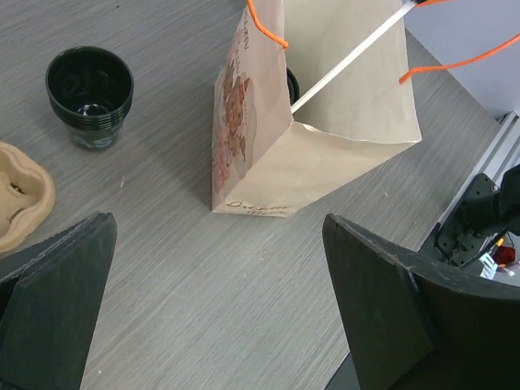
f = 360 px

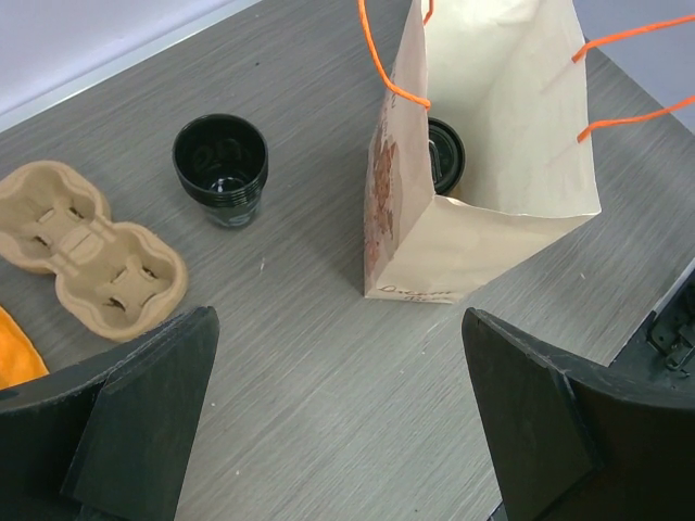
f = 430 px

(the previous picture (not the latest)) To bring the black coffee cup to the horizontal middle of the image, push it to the right.
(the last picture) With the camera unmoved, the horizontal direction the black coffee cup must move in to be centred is right.
